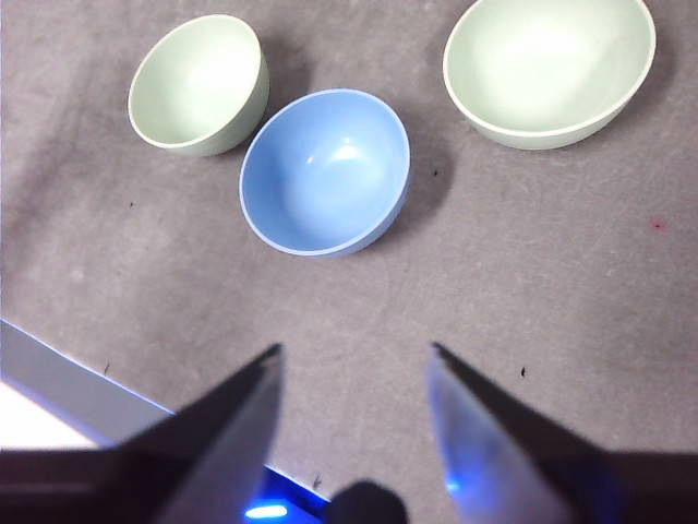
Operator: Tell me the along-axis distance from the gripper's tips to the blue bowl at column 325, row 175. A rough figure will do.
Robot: about 305 mm
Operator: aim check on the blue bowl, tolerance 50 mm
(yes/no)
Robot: yes
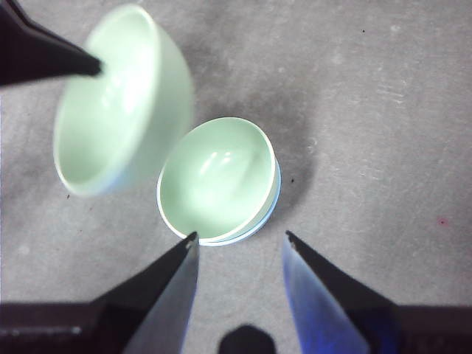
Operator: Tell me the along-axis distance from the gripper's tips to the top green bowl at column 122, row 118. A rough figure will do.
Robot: about 190 mm
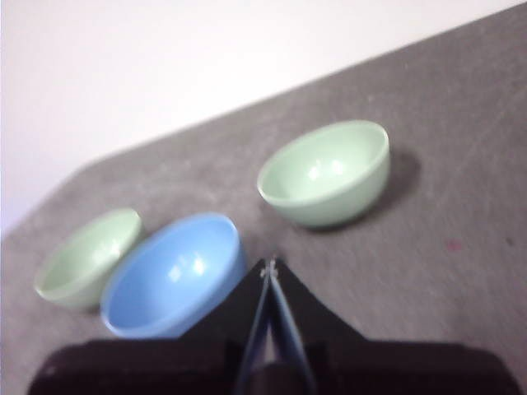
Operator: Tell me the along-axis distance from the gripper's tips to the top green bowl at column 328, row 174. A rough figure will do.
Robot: about 298 mm
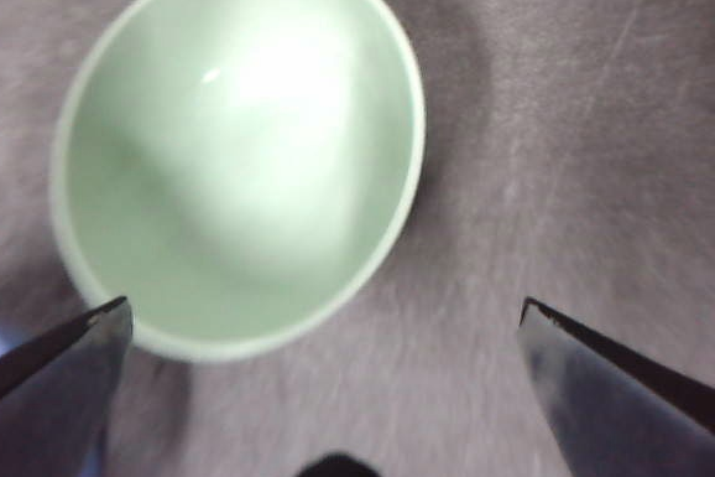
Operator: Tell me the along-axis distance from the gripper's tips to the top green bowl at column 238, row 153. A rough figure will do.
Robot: about 122 mm
